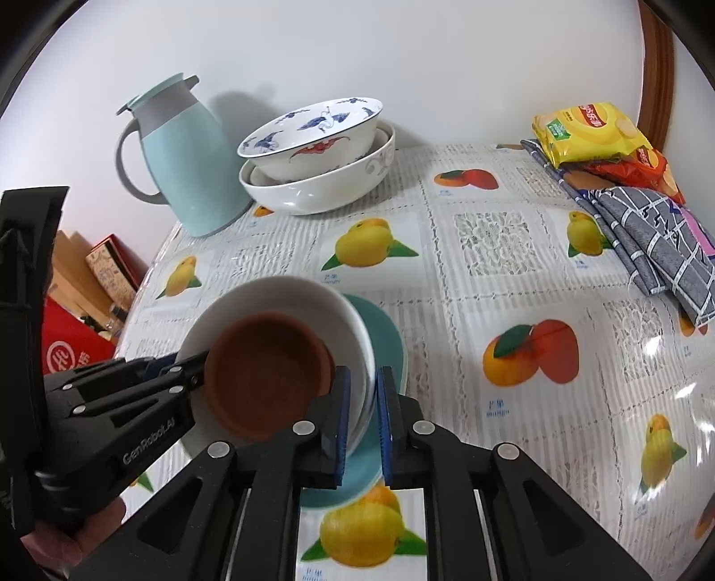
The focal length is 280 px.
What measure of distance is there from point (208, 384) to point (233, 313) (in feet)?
0.147

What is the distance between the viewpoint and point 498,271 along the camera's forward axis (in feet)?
0.722

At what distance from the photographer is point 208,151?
0.275 metres

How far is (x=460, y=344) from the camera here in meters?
0.192

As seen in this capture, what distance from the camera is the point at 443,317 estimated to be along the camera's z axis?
0.207 metres

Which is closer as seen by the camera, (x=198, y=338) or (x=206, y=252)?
(x=198, y=338)

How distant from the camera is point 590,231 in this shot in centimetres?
22.1

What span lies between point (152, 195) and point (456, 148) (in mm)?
456

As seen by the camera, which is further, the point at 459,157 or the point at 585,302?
the point at 459,157

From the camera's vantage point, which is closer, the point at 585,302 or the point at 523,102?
the point at 585,302

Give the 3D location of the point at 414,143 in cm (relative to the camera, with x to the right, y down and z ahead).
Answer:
(8.3, -26.2, 38.7)

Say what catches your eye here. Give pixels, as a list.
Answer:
- snack packets (590, 134)

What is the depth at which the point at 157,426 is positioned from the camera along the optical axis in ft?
0.253

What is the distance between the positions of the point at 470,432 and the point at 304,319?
0.417 feet

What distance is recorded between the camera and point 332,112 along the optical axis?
12.66 inches

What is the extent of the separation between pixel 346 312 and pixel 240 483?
8.9cm

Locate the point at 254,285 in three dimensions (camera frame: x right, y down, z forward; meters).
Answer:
(-0.061, -0.011, 0.146)

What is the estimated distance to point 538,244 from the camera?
0.228m
